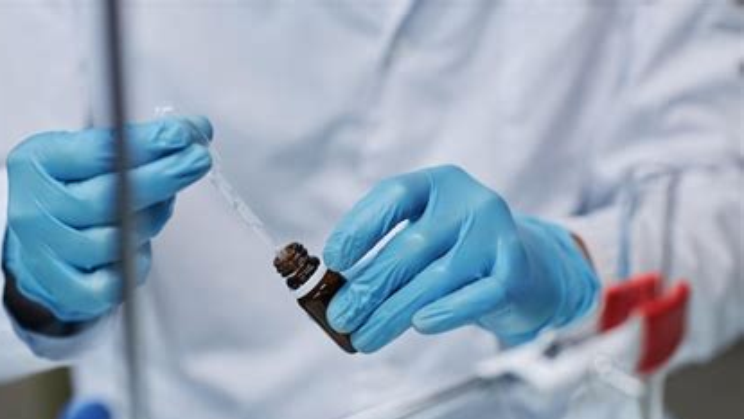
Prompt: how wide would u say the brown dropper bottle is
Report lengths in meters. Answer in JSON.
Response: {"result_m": 0.025}

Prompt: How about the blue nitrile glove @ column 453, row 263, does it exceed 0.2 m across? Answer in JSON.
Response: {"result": false}

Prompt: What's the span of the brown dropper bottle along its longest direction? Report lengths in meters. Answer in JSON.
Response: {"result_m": 0.064}

